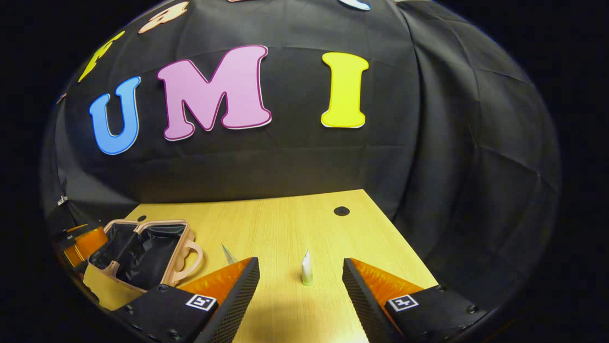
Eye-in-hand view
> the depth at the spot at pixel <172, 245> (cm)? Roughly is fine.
39 cm
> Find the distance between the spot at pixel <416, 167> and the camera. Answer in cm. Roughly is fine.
69 cm
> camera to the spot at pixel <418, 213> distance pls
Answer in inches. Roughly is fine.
27 in
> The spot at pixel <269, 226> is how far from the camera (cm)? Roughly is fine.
53 cm
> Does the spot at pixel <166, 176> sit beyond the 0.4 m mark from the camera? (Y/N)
Y
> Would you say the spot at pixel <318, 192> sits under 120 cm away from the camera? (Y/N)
Y
